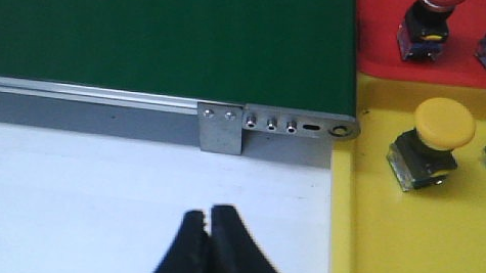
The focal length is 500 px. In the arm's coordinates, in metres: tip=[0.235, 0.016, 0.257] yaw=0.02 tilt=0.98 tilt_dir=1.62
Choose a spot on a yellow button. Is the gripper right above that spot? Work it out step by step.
Yellow button: pixel (444, 122)
Spot straight below the gripper: below the picture
Offset right in the picture ≈ 0.142 m
Offset up in the picture ≈ 0.141 m
Picture right, in the arm's axes = (cos(yaw), sin(yaw)) = (cos(0.02), sin(0.02)) = (1.000, 0.020)
Picture up, in the arm's axes = (-sin(yaw), cos(yaw)) = (-0.020, 1.000)
Move = offset right × picture right + offset up × picture up = 0.142 × (1.000, 0.020) + 0.141 × (-0.020, 1.000) = (0.139, 0.144) m
New position = tip + move = (0.235, 0.016) + (0.139, 0.144) = (0.374, 0.160) m
Distance to move = √(0.139² + 0.144²) = 0.200 m
Lined up (within 0.02 m)? 0.200 ≥ 0.02, so no
